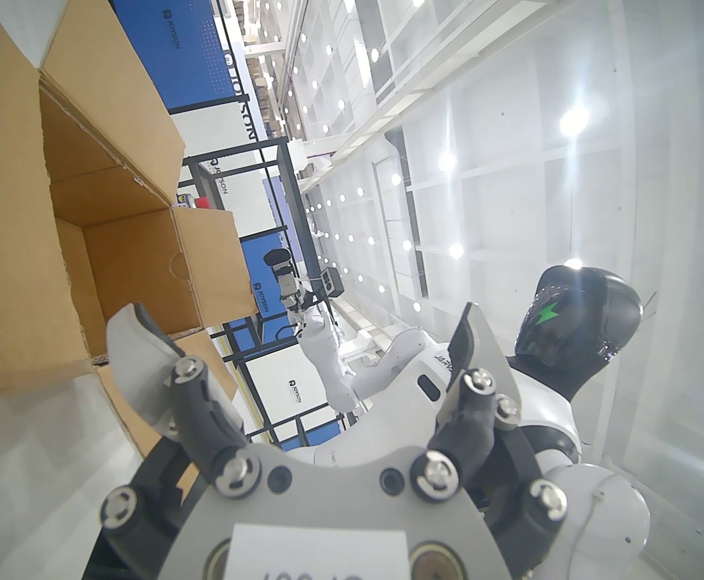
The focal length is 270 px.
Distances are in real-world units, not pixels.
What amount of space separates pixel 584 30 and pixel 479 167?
5.305ft

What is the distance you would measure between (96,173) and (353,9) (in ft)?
19.24

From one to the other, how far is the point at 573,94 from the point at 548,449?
3.37 m

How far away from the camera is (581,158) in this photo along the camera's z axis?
8.266 feet

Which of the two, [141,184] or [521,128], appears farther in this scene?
[521,128]

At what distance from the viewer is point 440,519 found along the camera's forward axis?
0.169 feet

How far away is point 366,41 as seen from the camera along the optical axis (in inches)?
173.16

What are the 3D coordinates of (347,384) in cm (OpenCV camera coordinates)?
(-1.4, 29.5, 81.6)

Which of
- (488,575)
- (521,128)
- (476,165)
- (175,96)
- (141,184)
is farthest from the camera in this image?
(476,165)

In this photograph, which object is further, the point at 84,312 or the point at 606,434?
the point at 606,434

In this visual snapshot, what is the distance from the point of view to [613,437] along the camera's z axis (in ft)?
8.92

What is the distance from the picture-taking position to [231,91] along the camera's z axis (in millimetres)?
2465

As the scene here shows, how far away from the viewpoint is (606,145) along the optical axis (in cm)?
229.4

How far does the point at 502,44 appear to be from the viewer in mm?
2692

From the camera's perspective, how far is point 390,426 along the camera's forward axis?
0.48 m

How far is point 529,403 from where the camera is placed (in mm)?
419

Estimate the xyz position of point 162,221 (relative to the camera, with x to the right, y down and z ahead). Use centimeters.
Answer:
(-33.1, -12.0, 43.5)

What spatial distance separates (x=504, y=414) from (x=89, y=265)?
601 millimetres

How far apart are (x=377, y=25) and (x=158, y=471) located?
19.333ft

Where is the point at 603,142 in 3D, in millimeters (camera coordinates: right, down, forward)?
(2258, -1317, 2307)

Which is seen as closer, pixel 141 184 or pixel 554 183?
pixel 141 184

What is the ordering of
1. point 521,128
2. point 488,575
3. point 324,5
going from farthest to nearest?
point 324,5, point 521,128, point 488,575

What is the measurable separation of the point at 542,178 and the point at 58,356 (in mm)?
3781
